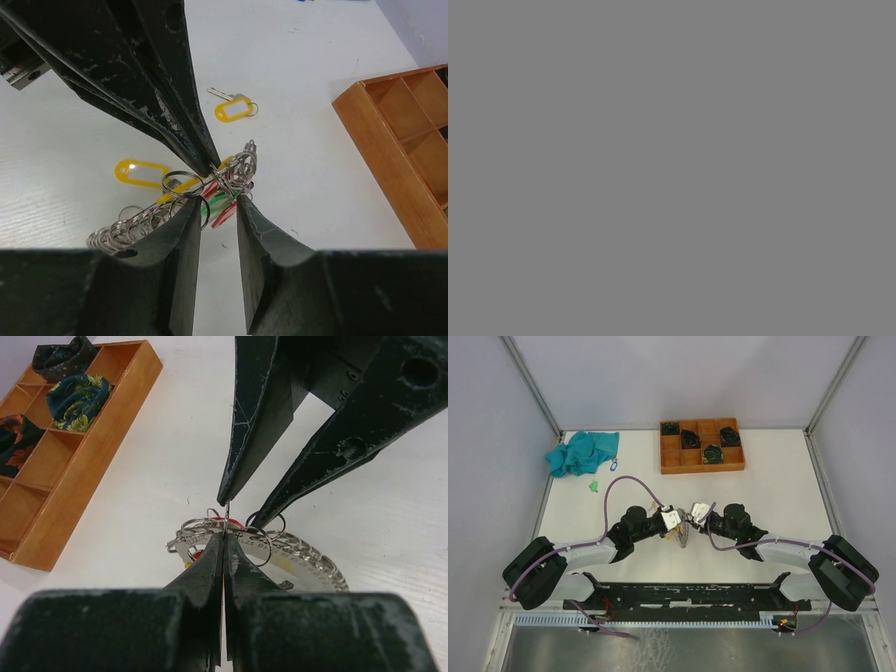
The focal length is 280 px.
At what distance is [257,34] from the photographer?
381 mm

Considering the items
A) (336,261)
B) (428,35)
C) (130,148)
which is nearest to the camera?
(336,261)

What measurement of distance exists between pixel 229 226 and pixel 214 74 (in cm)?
17.8

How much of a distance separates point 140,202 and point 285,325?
0.211m

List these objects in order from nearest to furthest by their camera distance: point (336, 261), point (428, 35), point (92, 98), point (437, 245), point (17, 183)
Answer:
point (336, 261)
point (92, 98)
point (17, 183)
point (437, 245)
point (428, 35)

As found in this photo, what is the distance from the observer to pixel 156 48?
0.295 ft

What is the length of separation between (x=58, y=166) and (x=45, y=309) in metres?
0.236

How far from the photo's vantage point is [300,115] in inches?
13.69

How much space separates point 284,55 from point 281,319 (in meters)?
0.385

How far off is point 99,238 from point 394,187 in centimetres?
32.1

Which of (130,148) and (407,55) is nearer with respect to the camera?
(130,148)

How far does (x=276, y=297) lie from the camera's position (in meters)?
0.053

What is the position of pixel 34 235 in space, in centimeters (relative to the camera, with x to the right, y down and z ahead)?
(-14.3, 5.0, 20.8)

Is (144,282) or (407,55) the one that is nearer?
(144,282)

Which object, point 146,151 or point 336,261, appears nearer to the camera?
point 336,261

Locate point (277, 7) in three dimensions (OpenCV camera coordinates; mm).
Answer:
(81, -243, 420)

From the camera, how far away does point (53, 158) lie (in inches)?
9.16

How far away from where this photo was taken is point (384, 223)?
0.326 meters

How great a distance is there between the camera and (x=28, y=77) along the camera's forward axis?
119 mm

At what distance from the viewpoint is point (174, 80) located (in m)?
0.102

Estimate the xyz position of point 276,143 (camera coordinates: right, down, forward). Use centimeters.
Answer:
(6.0, -2.8, 31.9)

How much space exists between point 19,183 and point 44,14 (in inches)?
7.99

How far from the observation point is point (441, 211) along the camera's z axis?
0.294 meters
